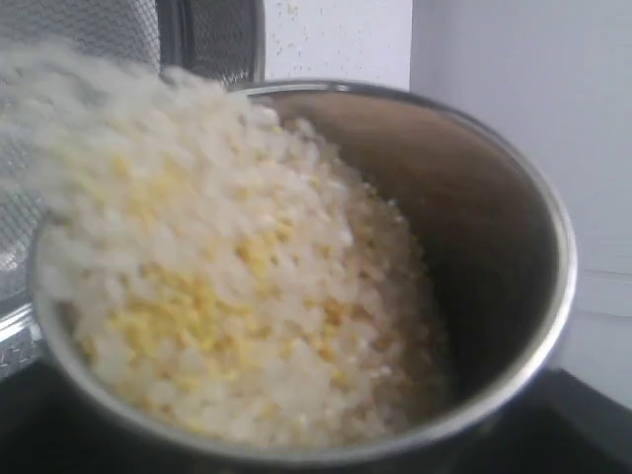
Q: the depth at the spot at pixel x=612, y=240 in cm?
A: approx. 72.7 centimeters
Q: How far do you reckon the spot at pixel x=612, y=240 is from the spot at pixel x=544, y=138 in cm?
A: approx. 18.0 centimeters
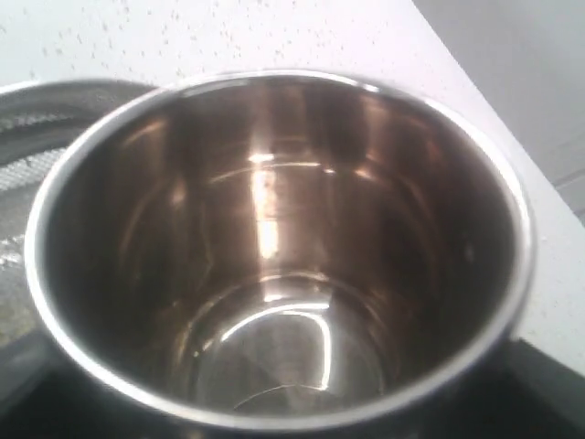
Q: the depth at the spot at pixel x=350, y=338 in cm?
A: approx. 15.1 centimeters
Q: How far do you reckon the spot at pixel x=69, y=125 is from the spot at pixel x=429, y=50 in cm?
A: approx. 36.5 centimeters
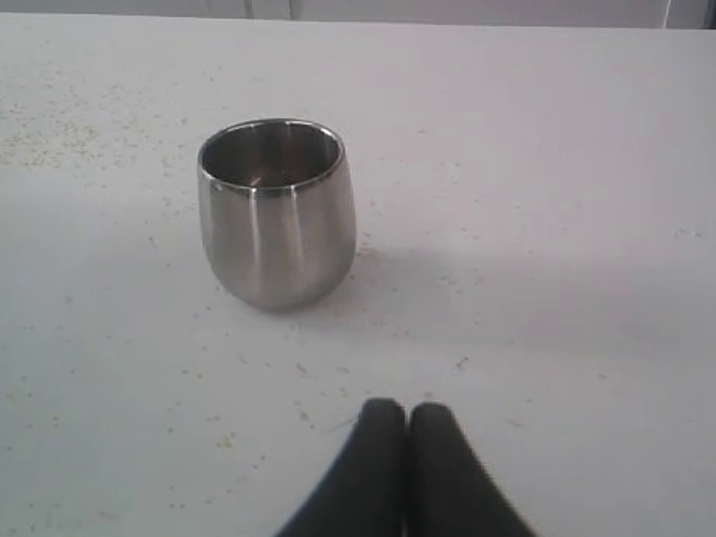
Q: the depth at the spot at pixel x=685, y=291 in cm?
A: approx. 39.1 centimeters
Q: How far do you reckon the spot at pixel x=544, y=466 is from the steel cup seen at x=276, y=217 in cm?
A: approx. 16.0 centimeters
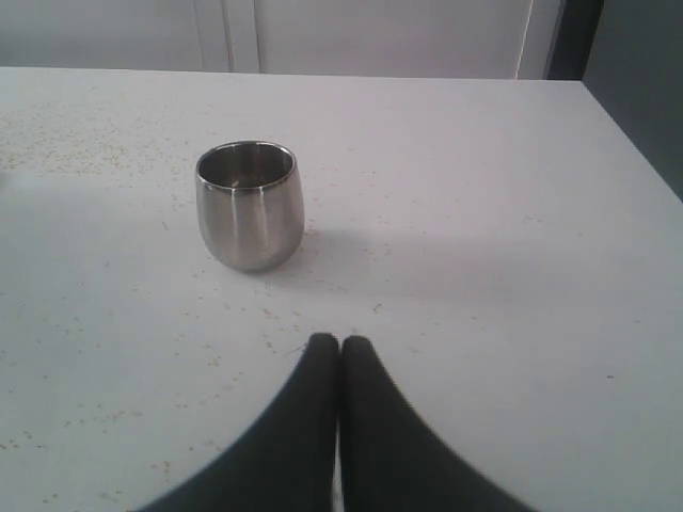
Q: the depth at the steel cup seen at x=248, y=206 in cm?
A: approx. 35.1 centimeters
Q: How far do you reckon the spot at pixel x=28, y=223 is from the steel cup seen at x=248, y=206 in cm?
A: approx. 22.1 centimeters
